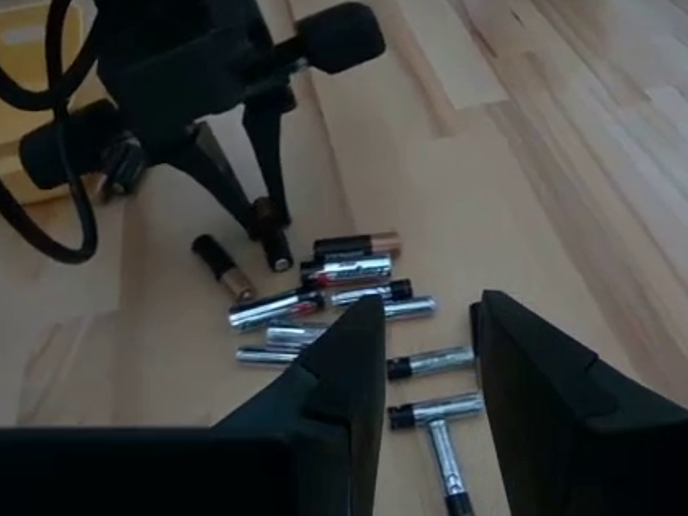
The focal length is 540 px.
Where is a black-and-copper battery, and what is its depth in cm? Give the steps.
Pixel: (368, 270)
Endpoints: (301, 275), (390, 267)
Apparent size = √((390 − 301)² + (275 − 267)²) = 89 px
Physical size ≈ 4.8 cm
Distance from the camera = focal length × physical size ÷ apparent size = 540 × 4.8 ÷ 89 = 29.1 cm
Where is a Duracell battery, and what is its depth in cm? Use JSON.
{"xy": [229, 276], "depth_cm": 29.0}
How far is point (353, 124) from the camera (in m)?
0.374
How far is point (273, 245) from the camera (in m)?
0.300
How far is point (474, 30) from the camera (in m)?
0.441
